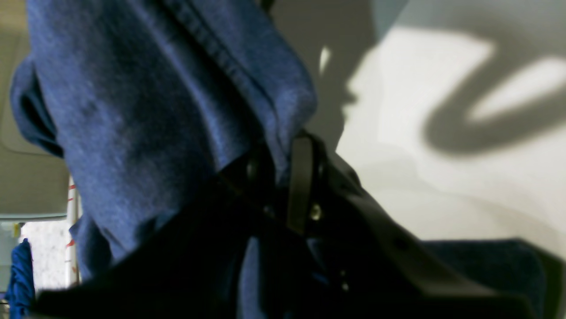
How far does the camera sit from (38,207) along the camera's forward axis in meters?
0.34

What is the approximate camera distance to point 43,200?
351mm

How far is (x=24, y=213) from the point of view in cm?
32.8

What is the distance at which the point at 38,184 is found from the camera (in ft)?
1.17

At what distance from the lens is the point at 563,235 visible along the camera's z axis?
2.93 inches
